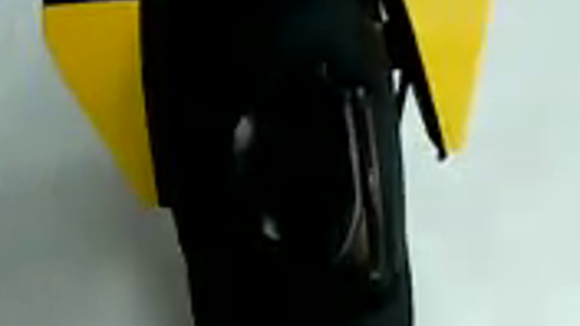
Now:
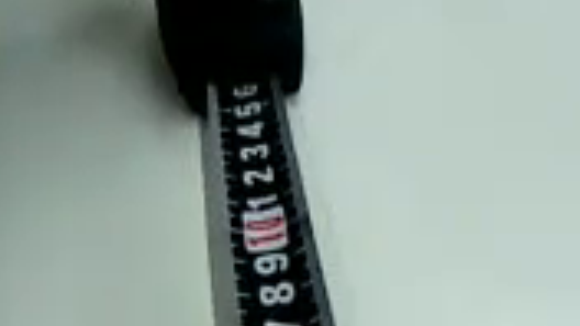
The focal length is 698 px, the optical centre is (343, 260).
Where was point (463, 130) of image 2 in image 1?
out of view
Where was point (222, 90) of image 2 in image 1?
out of view
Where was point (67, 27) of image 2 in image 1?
[81, 198]
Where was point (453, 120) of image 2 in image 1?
out of view
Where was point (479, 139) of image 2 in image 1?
out of view
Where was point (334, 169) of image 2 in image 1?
out of view
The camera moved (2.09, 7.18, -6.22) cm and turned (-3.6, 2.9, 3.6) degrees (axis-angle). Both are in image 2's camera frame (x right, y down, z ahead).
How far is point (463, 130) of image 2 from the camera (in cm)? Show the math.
Same point in image 1: out of view, so can't triangulate
Estimated depth ≈ 20.6 cm
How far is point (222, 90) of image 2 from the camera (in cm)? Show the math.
Same point in image 1: out of view, so can't triangulate
Estimated depth ≈ 20.8 cm
